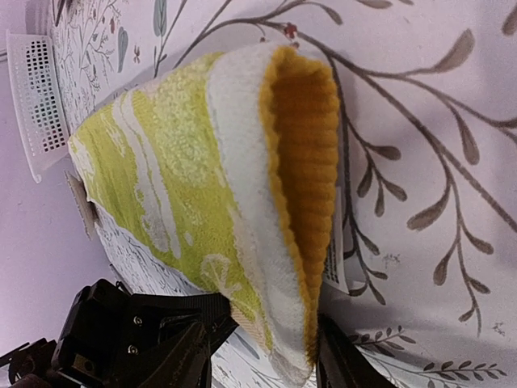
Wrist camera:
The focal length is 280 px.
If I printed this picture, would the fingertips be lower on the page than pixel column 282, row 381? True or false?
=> False.
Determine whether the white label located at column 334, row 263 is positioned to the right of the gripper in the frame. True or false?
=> True.
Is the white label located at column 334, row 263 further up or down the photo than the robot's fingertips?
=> Up.
